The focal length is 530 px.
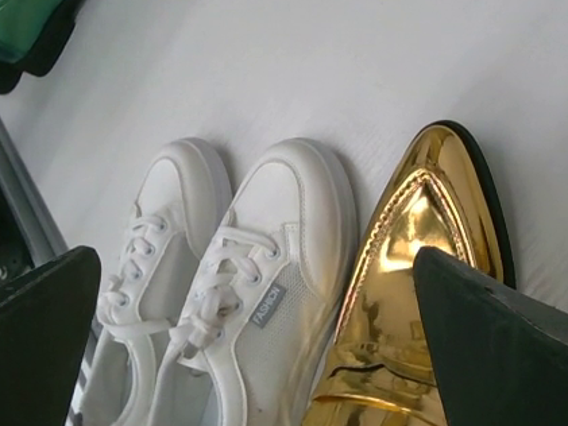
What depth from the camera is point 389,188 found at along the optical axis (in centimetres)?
29.9

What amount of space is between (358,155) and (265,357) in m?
0.15

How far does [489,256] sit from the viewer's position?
0.875ft

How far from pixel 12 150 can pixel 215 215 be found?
39.6 cm

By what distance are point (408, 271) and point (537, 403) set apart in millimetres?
193

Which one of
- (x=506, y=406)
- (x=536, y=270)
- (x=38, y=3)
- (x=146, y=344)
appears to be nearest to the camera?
(x=506, y=406)

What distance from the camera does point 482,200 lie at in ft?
0.90

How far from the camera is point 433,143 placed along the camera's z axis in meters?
0.28

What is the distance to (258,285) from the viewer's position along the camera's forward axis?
0.32 m

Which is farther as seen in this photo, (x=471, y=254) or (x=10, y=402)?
(x=471, y=254)

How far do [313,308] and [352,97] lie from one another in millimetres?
150

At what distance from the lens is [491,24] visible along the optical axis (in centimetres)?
32.3

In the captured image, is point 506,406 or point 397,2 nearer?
point 506,406

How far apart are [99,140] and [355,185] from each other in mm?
309

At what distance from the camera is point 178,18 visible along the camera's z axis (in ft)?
1.65

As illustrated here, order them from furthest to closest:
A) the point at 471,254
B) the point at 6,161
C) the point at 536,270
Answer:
the point at 6,161, the point at 536,270, the point at 471,254

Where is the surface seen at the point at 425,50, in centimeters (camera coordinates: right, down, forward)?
(9.3, -10.7, 34.6)

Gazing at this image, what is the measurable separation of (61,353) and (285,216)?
217 millimetres

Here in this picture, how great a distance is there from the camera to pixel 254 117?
1.382ft

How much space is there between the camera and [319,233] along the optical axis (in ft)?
1.07

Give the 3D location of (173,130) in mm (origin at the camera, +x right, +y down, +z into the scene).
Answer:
(-101, -76, 476)

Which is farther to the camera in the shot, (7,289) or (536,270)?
(536,270)

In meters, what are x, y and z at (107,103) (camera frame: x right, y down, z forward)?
(-0.187, -0.116, 0.547)
